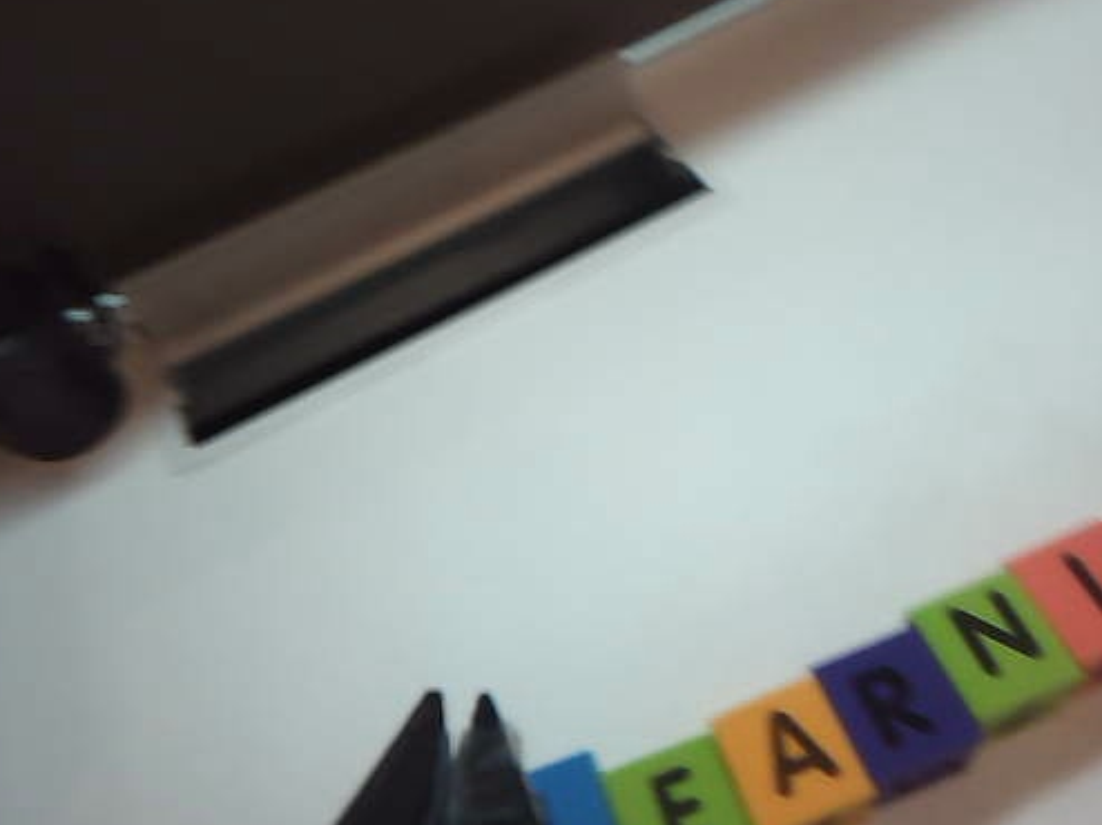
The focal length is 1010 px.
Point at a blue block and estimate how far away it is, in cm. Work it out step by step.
Location: (915, 732)
Edge pixels: (852, 737), (951, 683)
Apparent size = sqrt((951 - 852)^2 + (737 - 683)^2) = 113 px
True size ≈ 4.8 cm
Depth = focal length * true size / apparent size = 1010 * 4.8 / 113 = 42.9 cm
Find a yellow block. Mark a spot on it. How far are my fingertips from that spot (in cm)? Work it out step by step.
Where the fingertips would meet: pixel (455, 733), depth ≈ 9.5 cm
Yellow block: pixel (795, 765), depth ≈ 40.8 cm
Forward = object depth - fingertip depth = 40.8 - 9.5 = 31.3 cm
Right of the fingertips ≈ 10.6 cm
Down from the fingertips ≈ 13.8 cm
Distance = sqrt(forward^2 + right^2 + down^2) = sqrt(31.3^2 + 10.6^2 + 13.8^2) = 35.8 cm
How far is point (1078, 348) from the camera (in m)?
0.561
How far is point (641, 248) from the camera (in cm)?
65.4
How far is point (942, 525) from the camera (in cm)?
51.3
